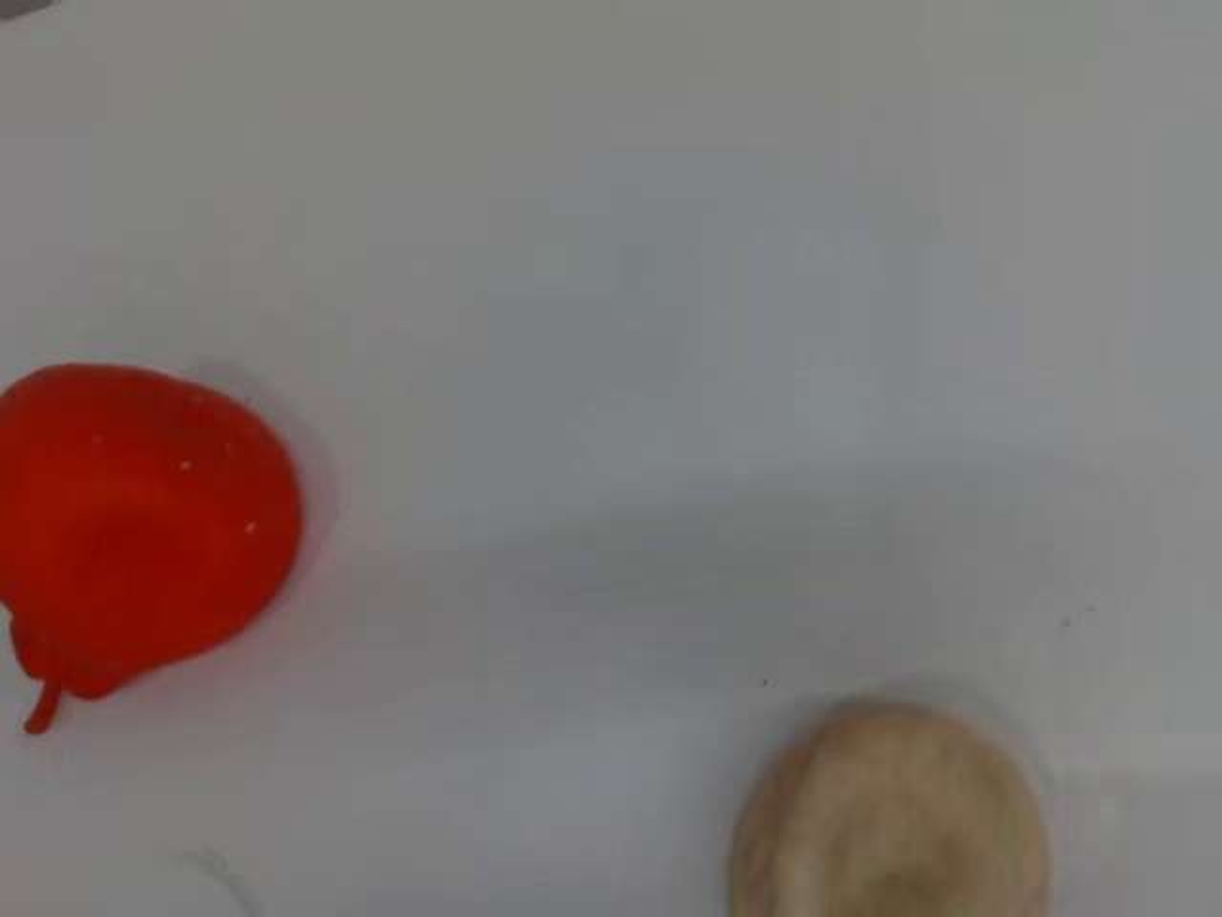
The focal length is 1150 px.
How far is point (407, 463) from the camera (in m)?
0.320
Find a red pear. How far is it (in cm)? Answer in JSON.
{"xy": [140, 518], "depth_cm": 28.6}
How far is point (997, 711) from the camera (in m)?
0.264
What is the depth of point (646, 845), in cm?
27.3
